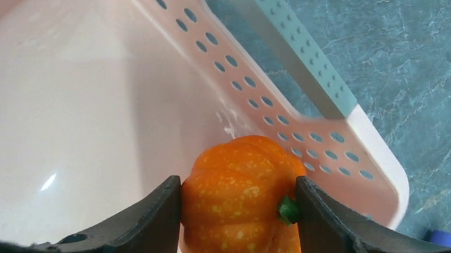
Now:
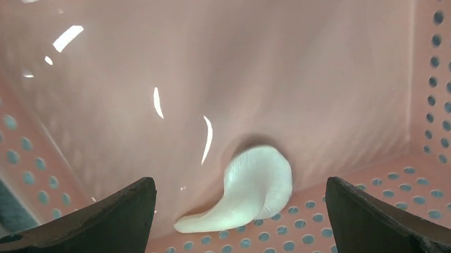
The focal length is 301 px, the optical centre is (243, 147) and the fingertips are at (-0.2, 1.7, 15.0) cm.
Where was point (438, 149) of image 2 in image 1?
[314, 161]
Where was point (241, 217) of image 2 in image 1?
out of view
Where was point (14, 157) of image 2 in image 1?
out of view
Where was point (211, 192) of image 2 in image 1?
out of view
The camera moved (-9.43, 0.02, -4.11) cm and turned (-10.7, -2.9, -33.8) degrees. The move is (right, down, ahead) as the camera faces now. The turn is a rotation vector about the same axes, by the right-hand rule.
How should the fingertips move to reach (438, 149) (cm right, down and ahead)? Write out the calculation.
In image 1: (314, 161)
Lens distortion: small
Corrected for the turn = (314, 161) rotated by (10.7, 2.9, 33.8) degrees = (325, 150)
Shift in x = 325 - 438 = -113 px
Pixels from centre = 325 - 243 = 82 px
Depth = (focal length × move right - pixels from centre × move ahead) / shift = (301 × (-9.43) - 82 × (-4.11)) / (-113) = (-2838.43 - (-337.02)) / (-113) = -2501.41 / (-113) = 22.1 cm
Right of the camera = (x - centre x) × depth / focal length = (438 - 243) × 22.1 / 301 = 14.3 cm
Down from the camera = (y - centre y) × depth / focal length = (149 - 147) × 22.1 / 301 = 0.1 cm
Offset = (right, down, depth) - fingertips = (14.3, 0.1, 22.1) - (-0.2, 1.7, 15.0) = (14.5, -1.6, 7.1) cm
Would the fingertips close on that exact spot? no
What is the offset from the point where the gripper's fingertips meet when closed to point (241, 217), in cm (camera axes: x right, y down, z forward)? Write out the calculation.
In image 1: out of view, so can't triangulate
Estimated depth ≈ 21.5 cm
Right of the camera = (x - centre x) × depth / focal length = (241 - 243) × 21.5 / 301 = -0.1 cm
Down from the camera = (y - centre y) × depth / focal length = (217 - 147) × 21.5 / 301 = 5.0 cm
Offset = (right, down, depth) - fingertips = (-0.1, 5.0, 21.5) - (-0.2, 1.7, 15.0) = (0.1, 3.3, 6.5) cm
Would the fingertips close on that exact spot? no
